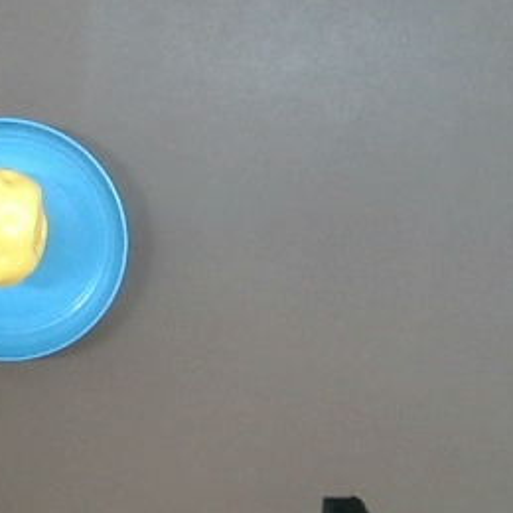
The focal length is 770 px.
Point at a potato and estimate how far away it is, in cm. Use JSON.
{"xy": [2, 227], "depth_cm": 58.2}
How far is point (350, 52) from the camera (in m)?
0.615
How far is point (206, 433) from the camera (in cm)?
66.4
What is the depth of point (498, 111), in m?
0.622
